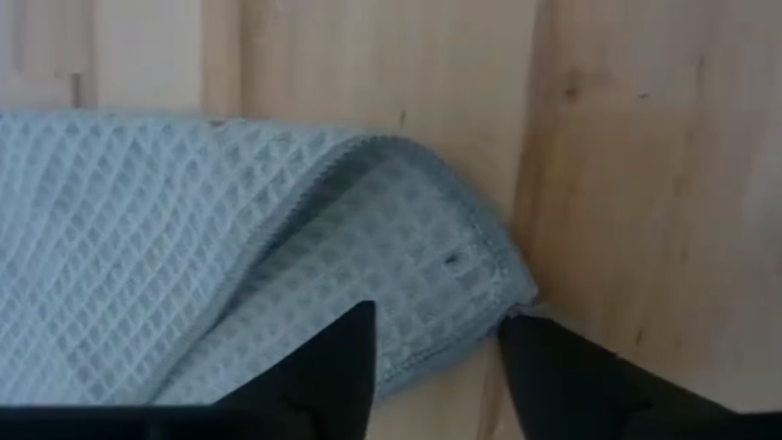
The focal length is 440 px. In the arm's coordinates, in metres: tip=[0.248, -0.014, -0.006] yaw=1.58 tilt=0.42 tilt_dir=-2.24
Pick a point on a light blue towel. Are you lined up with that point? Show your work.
Light blue towel: pixel (179, 238)
Going straight down, the gripper lands at: (447, 328)
Error right in the image ≈ -0.078 m
Error up in the image ≈ 0.021 m
Image right, in the arm's axes = (cos(yaw), sin(yaw)) = (cos(1.58), sin(1.58)) = (-0.009, 1.000)
Image up, in the arm's axes = (-sin(yaw), cos(yaw)) = (-1.000, -0.009)
Move = error right × image right + error up × image up = -0.078 × (-0.009, 1.000) + 0.021 × (-1.000, -0.009) = (-0.020, -0.078) m
New position = tip + move = (0.248, -0.014) + (-0.020, -0.078) = (0.228, -0.092) m
Length of the move = √((-0.020)² + (-0.078)²) = 0.081 m
Lined up (within 0.02 m)? 0.081 ≥ 0.02, so no
